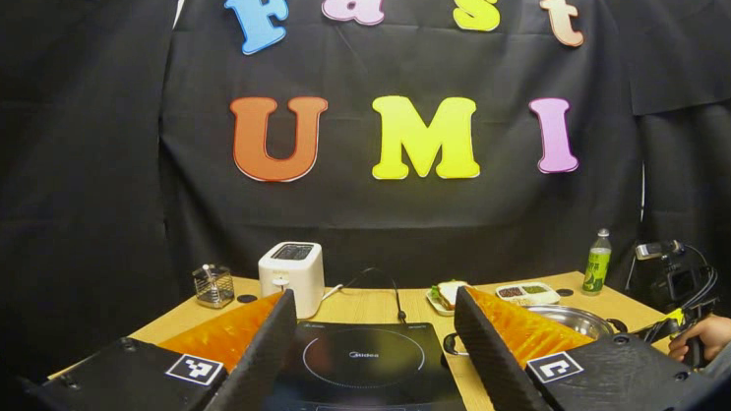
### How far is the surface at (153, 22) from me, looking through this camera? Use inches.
about 29.9 in

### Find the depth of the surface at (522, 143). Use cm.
about 89.6 cm

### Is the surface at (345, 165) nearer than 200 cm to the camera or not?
yes

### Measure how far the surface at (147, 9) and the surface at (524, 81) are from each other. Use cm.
about 140.7 cm

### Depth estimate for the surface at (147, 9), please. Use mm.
about 711 mm

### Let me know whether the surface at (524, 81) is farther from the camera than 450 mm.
yes

